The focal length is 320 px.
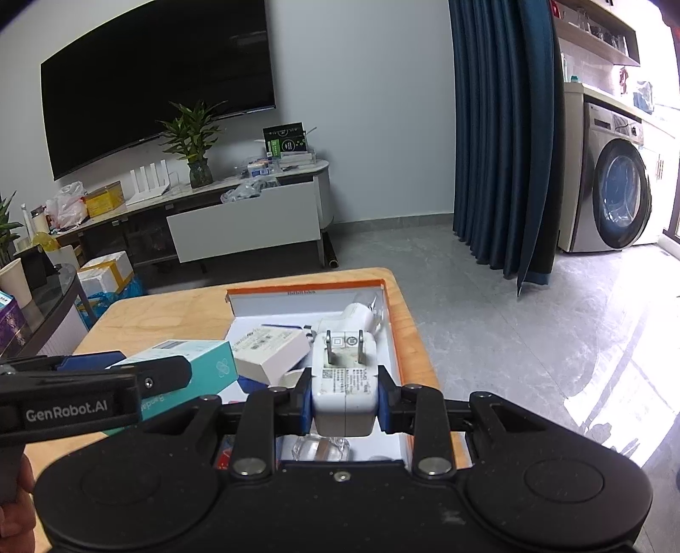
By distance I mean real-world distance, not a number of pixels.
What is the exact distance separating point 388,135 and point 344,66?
42.6 cm

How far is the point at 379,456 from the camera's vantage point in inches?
10.14

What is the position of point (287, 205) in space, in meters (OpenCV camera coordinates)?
(-0.212, -0.349, 1.144)

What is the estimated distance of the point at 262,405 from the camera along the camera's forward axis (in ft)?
0.284

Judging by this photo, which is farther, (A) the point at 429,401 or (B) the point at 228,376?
(B) the point at 228,376

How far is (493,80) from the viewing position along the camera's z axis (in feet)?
2.983

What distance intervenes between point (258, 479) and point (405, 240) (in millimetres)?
1638

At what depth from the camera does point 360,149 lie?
1.489 metres

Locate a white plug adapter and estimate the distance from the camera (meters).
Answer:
(344, 378), 0.117 meters

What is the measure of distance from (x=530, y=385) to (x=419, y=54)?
154.2cm

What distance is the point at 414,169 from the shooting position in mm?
1568

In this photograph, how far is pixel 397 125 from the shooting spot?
4.677 feet

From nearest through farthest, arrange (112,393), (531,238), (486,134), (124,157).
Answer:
1. (112,393)
2. (531,238)
3. (486,134)
4. (124,157)

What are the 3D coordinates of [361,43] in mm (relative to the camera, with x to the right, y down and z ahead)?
(90, -1236, 1168)

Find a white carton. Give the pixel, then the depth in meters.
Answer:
(272, 350), 0.278 meters

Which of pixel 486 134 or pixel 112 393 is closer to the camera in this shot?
pixel 112 393

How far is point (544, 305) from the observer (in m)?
1.036

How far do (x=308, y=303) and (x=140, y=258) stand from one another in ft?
4.091

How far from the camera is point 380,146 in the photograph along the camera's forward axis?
58.47 inches
